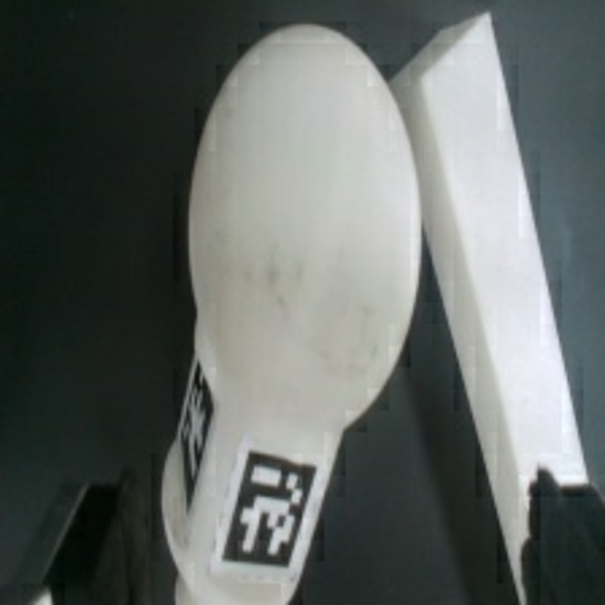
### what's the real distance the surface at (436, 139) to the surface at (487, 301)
33mm

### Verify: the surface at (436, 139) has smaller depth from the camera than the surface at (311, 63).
no

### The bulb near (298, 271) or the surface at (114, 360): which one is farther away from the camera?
the surface at (114, 360)

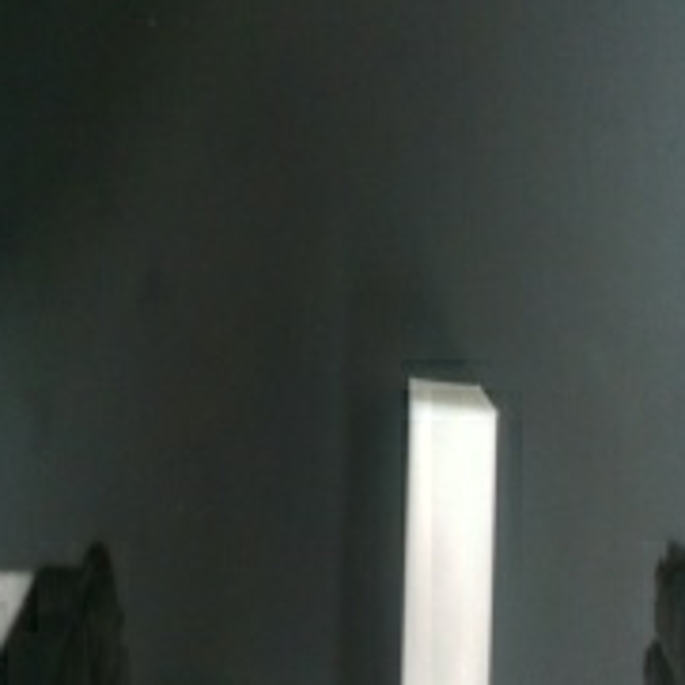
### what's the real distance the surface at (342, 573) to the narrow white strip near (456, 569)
44mm

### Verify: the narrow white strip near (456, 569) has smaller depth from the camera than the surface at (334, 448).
yes

